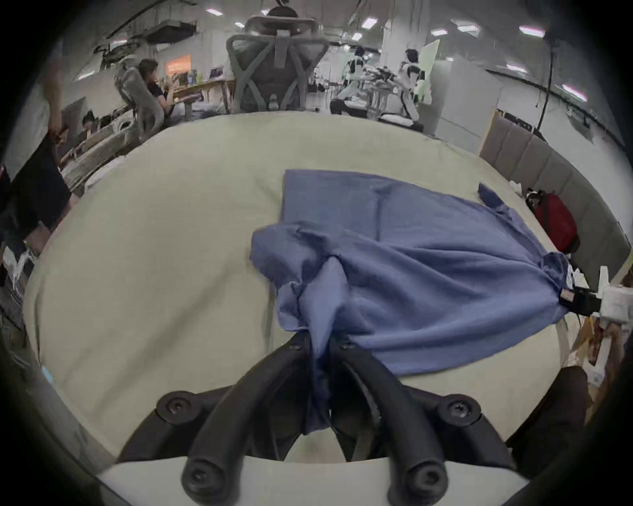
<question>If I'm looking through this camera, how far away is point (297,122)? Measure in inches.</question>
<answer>Its depth is about 22.6 in.</answer>
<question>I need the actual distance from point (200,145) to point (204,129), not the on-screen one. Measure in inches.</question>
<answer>9.9 in</answer>
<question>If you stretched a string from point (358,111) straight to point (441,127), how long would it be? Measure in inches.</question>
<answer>Roughly 59.1 in.</answer>
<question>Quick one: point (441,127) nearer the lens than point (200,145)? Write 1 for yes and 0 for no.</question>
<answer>0</answer>
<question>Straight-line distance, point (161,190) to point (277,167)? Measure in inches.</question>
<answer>~9.0 in</answer>
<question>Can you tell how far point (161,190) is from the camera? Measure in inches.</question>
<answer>Around 10.1 in.</answer>
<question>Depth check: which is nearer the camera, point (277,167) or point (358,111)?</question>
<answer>Going with point (277,167).</answer>
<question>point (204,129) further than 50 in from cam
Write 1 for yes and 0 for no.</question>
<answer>0</answer>
